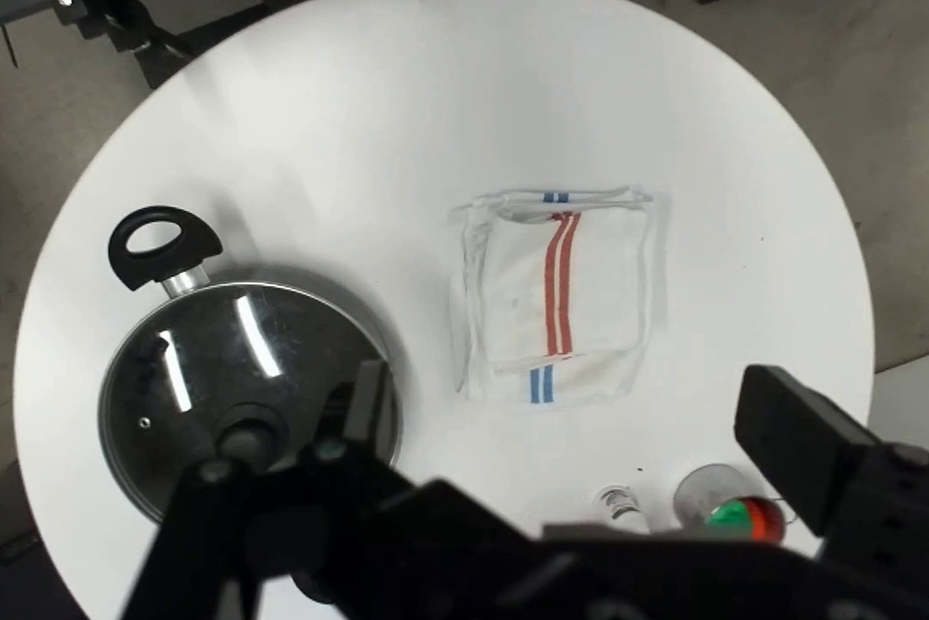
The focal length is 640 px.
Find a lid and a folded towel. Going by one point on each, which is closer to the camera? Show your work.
Lid: at (216, 373), depth: about 52.3 cm
Folded towel: at (597, 285), depth: about 59.5 cm
Depths: 52.3 < 59.5
Answer: lid
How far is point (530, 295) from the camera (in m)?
0.585
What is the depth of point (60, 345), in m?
0.600
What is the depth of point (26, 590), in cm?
88.5
